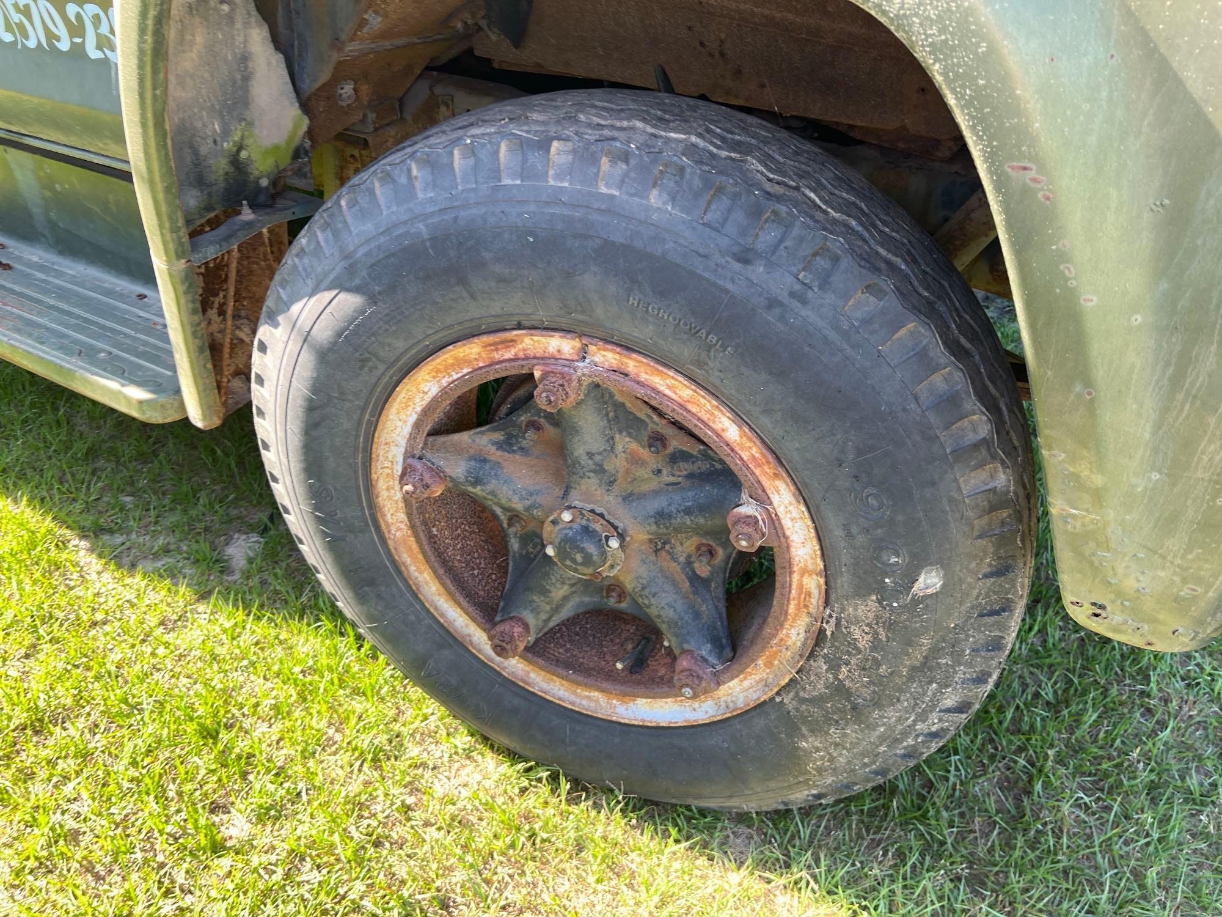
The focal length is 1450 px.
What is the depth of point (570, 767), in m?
1.935
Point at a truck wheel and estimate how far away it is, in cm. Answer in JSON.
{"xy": [651, 445], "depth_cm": 175.5}
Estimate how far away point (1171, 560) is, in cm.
145.6
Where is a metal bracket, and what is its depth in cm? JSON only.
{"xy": [252, 224], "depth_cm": 182.6}
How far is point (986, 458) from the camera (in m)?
1.526
